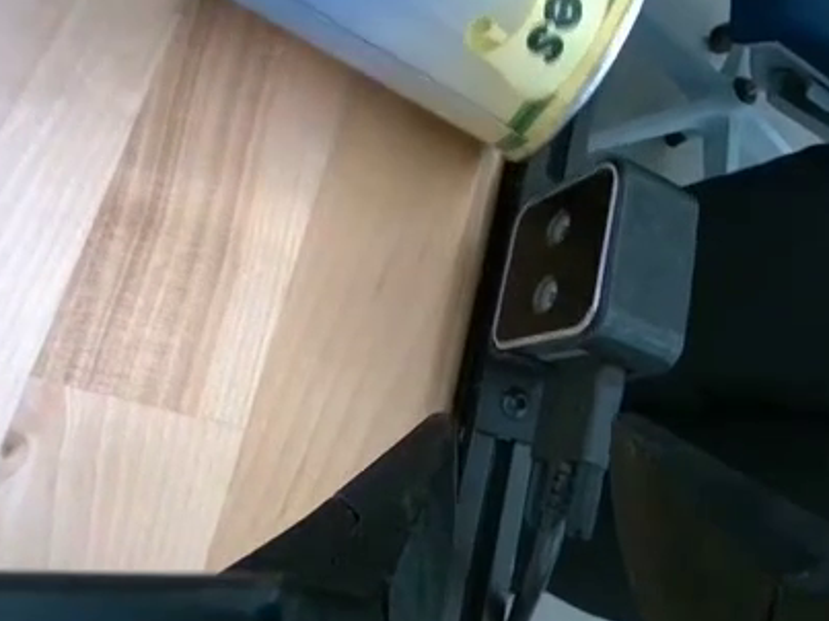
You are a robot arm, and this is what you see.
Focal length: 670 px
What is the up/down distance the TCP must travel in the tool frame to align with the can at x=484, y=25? 67 mm up
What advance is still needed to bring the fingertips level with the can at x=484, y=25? 67 mm
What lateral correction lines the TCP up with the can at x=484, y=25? 7 mm to the left
